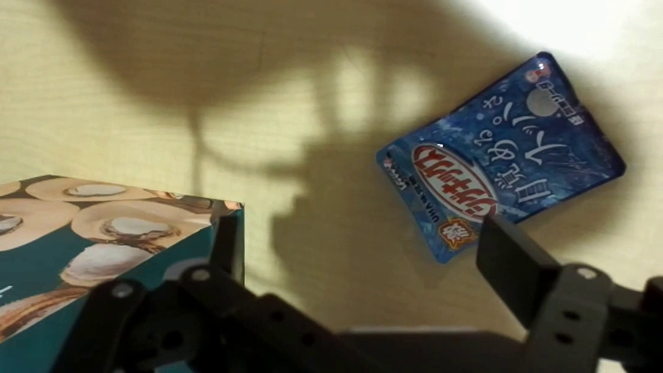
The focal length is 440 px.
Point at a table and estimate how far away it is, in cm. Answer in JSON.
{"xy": [90, 135], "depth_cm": 40.1}
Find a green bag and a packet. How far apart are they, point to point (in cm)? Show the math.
Green bag: at (30, 298), depth ≈ 19.8 cm
Packet: at (501, 153), depth ≈ 27.6 cm
Difference in the image plane ≈ 25.9 cm
Depth difference = 27.6 - 19.8 = 7.8 cm
Distance = sqrt(difference in the image plane^2 + depth difference^2) = sqrt(25.9^2 + 7.8^2) = 27.0 cm
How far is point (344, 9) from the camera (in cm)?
29.7
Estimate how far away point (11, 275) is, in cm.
21.8
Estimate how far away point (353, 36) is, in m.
0.299
